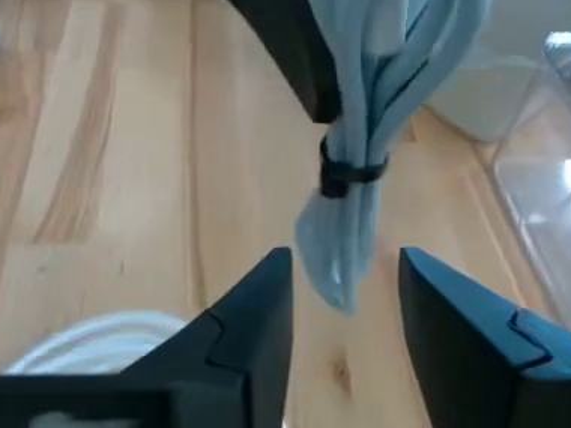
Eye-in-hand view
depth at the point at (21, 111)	32.5 centimetres
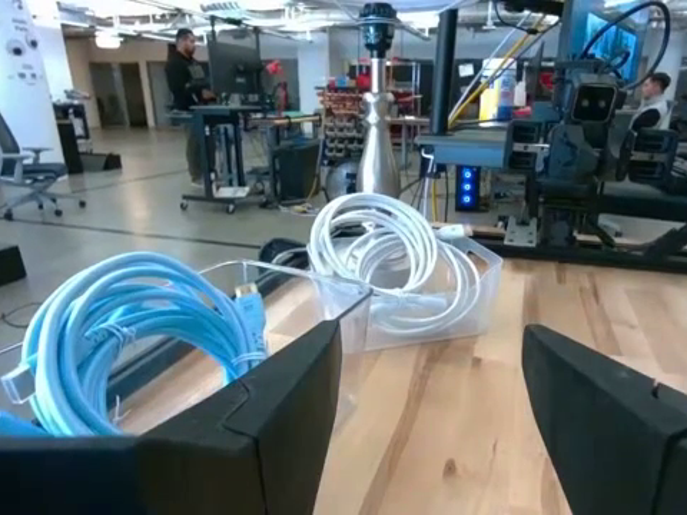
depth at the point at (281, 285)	57.7 centimetres
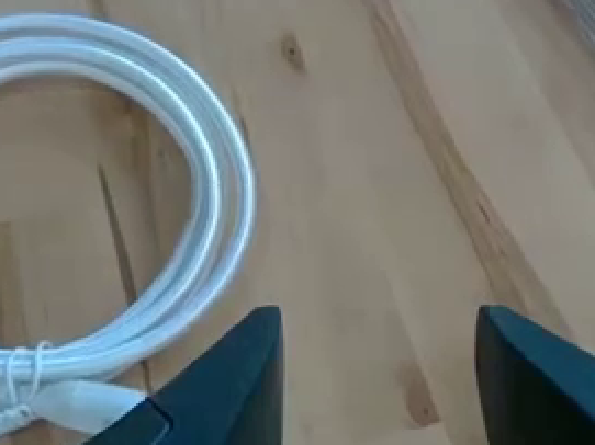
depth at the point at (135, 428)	7.0 centimetres
